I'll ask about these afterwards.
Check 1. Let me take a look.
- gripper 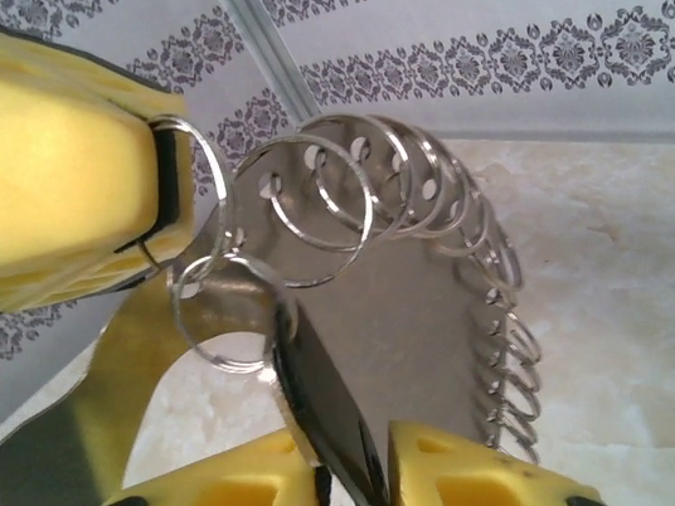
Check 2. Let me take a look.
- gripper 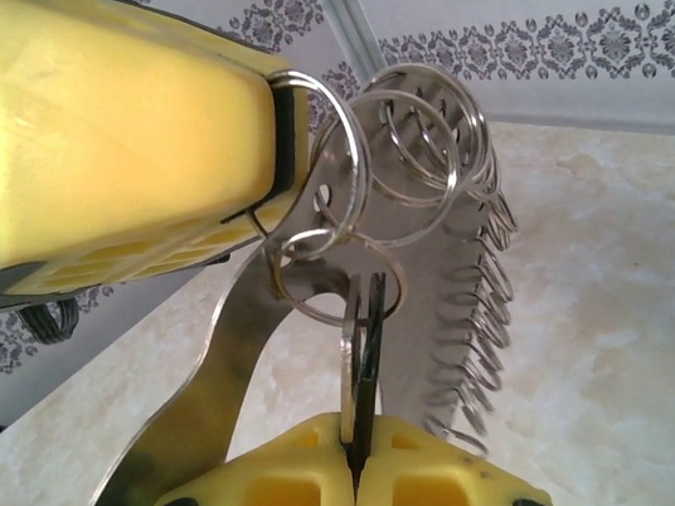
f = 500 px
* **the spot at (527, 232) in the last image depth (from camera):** 433 millimeters
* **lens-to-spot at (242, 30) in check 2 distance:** 688 millimeters
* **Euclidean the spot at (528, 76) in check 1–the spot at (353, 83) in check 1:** 278 millimeters
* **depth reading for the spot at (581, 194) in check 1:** 418 millimeters
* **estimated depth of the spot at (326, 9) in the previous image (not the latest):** 646 millimeters
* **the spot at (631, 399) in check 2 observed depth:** 282 millimeters
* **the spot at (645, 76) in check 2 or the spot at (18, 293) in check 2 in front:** the spot at (18, 293) in check 2
